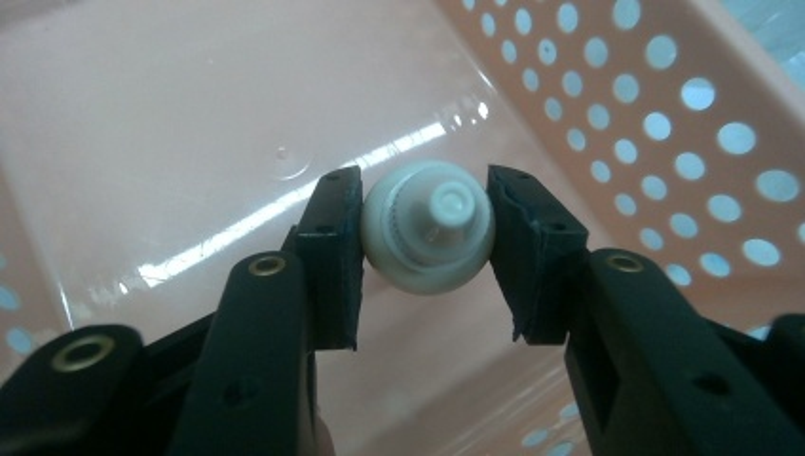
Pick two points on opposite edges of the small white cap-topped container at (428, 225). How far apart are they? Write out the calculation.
True size ≈ 3.2 cm
Edges: (428, 160), (428, 293)
Size in pixels = 293 − 160 = 133 px
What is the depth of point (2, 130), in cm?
16.4
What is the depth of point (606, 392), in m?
0.068
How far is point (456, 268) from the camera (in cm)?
9.9
